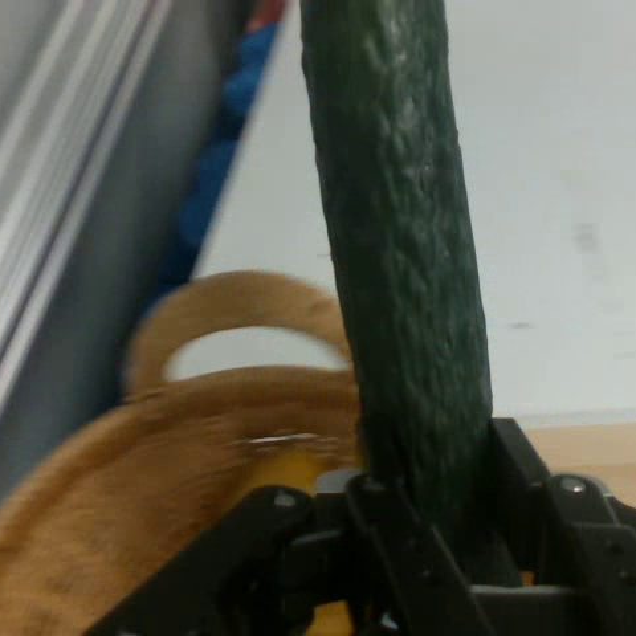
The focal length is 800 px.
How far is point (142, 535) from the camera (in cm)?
36.3
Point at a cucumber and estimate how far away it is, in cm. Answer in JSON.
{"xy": [375, 53], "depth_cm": 14.8}
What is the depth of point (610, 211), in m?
0.445
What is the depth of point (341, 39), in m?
0.150
